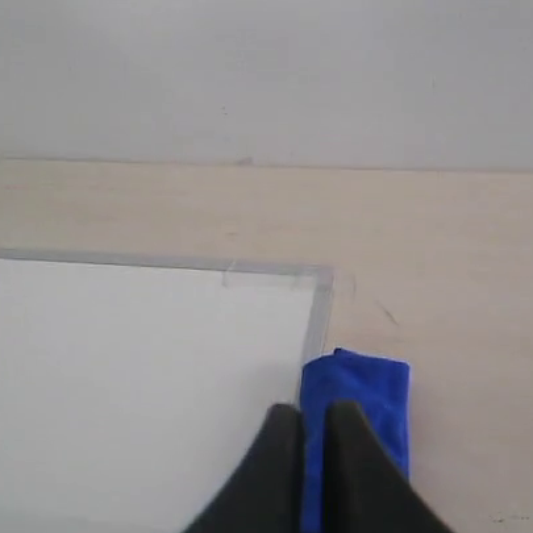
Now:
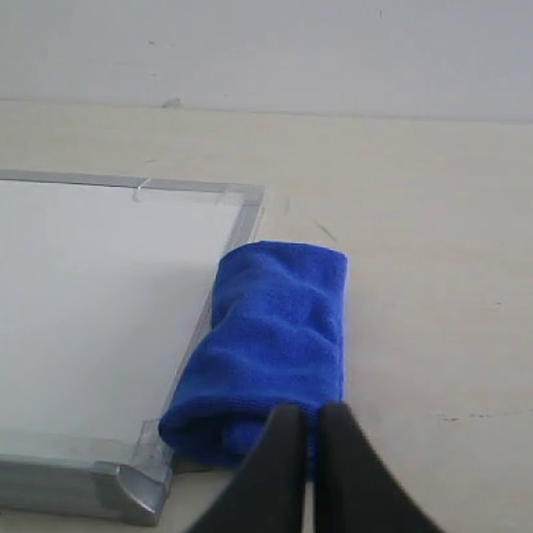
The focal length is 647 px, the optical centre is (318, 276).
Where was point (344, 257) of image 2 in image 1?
[407, 366]
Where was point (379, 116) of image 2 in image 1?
[433, 170]
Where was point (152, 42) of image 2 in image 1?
[224, 115]
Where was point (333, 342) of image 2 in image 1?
[400, 456]
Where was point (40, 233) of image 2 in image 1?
[150, 325]
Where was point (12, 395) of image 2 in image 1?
[154, 495]
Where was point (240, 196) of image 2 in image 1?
[313, 280]
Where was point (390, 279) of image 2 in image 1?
[446, 371]
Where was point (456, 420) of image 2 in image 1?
[501, 521]
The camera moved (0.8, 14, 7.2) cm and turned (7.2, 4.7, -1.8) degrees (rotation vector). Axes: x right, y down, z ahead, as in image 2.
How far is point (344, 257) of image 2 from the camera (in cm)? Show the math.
Match in image 1: (407, 366)
Lens distortion: small
Without the rotation = (407, 366) rotated by (-7.2, -4.7, 1.8) degrees = (351, 452)
Shift in y = 452 − 257 = 195 px
Pixels from centre = 452 − 276 = 176 px
Depth = (focal length × move down − pixels from centre × move ahead) ÷ shift = (647 × 14 − 176 × 7.2) ÷ 195 = (9058 − 1267.2) ÷ 195 = 7790.8 ÷ 195 = 40.0 cm
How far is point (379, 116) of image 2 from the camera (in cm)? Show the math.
Match in image 1: (433, 170)
Lens distortion: small
Without the rotation = (433, 170) rotated by (-7.2, -4.7, 1.8) degrees = (380, 256)
Shift in y = 256 − 116 = 140 px
Pixels from centre = 256 − 276 = -20 px
Depth = (focal length × move down − pixels from centre × move ahead) ÷ shift = (647 × 14 − (-20) × 7.2) ÷ 140 = (9058 − (-144)) ÷ 140 = 9202 ÷ 140 = 65.7 cm
